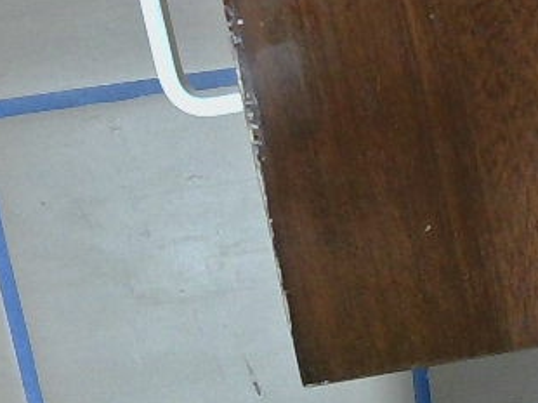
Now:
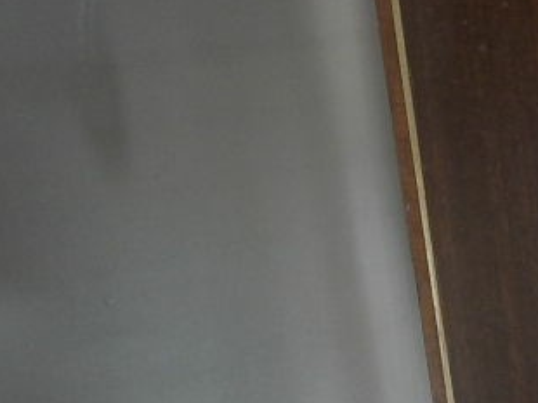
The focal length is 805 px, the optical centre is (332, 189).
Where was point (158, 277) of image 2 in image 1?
out of view
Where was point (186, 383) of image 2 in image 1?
out of view
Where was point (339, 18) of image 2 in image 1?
out of view
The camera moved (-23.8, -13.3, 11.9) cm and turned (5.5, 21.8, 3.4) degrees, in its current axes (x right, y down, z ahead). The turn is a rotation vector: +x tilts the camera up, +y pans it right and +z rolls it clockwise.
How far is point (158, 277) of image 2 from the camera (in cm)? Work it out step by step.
In image 1: out of view, so can't triangulate
Estimated depth: about 25.2 cm
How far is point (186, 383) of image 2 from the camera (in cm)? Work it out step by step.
In image 1: out of view, so can't triangulate
Estimated depth: about 26.0 cm
